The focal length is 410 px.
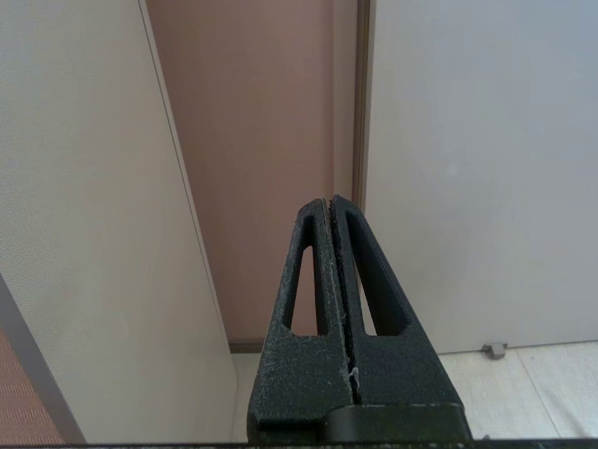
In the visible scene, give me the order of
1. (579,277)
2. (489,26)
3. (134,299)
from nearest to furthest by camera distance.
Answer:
(134,299) < (489,26) < (579,277)

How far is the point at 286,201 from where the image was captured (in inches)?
28.91

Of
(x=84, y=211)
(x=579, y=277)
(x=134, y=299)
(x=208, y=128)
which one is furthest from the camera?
(x=579, y=277)

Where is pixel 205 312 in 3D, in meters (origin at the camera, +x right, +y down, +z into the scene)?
(-0.158, 0.150, 0.681)

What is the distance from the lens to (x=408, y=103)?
23.03 inches

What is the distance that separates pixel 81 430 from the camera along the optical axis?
299mm

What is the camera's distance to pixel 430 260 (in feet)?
2.485

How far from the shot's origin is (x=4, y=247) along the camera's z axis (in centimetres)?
23.0

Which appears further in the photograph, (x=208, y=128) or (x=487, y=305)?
(x=487, y=305)

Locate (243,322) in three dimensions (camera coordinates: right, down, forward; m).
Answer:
(-0.129, 0.227, 0.927)

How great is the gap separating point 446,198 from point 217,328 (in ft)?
1.548

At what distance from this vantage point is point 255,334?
3.121ft

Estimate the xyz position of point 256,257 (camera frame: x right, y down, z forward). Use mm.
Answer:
(-85, 67, 811)

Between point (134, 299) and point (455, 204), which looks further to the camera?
point (455, 204)

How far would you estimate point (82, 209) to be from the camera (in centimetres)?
31.6

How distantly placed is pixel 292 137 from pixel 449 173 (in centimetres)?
25.9

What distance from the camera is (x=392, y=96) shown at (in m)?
0.578

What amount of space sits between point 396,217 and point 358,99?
0.706 ft

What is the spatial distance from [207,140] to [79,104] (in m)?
0.353

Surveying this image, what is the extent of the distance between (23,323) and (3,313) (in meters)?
0.013

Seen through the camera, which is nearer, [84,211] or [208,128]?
[84,211]

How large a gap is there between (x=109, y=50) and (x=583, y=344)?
42.58 inches

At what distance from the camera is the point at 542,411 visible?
81.7cm
